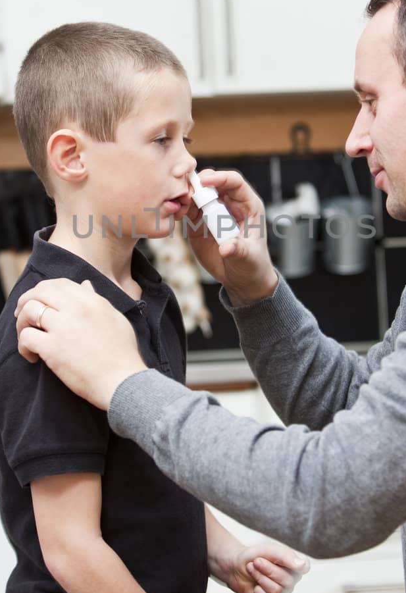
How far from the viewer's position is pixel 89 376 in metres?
0.87

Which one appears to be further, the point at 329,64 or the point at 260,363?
the point at 329,64

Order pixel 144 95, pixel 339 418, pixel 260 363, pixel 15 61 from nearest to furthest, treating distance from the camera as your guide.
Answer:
1. pixel 339 418
2. pixel 144 95
3. pixel 260 363
4. pixel 15 61

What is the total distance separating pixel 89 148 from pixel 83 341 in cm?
22

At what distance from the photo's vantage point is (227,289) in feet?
3.81

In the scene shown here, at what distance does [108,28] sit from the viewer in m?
1.02

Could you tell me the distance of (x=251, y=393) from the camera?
2.05 meters

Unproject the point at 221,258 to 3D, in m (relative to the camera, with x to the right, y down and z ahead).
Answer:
(0.02, -0.04, 1.15)

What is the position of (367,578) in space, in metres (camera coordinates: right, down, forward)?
(0.32, 0.54, 2.03)

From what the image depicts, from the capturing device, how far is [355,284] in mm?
2660

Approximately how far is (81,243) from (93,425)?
0.19 meters

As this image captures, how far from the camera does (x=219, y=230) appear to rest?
1.02 m

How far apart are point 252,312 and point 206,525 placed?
0.78 ft

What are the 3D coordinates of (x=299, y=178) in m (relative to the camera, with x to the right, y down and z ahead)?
(0.25, -0.30, 2.62)

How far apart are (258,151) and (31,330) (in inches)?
70.2

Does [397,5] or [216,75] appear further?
[216,75]

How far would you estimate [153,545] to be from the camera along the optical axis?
0.99 meters

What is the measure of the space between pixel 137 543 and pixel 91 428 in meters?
0.13

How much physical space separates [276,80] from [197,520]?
1419mm

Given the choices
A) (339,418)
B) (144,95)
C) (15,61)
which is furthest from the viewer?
(15,61)

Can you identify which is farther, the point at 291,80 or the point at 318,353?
the point at 291,80

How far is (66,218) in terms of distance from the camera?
1038 mm

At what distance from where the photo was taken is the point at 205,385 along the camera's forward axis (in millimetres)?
2043
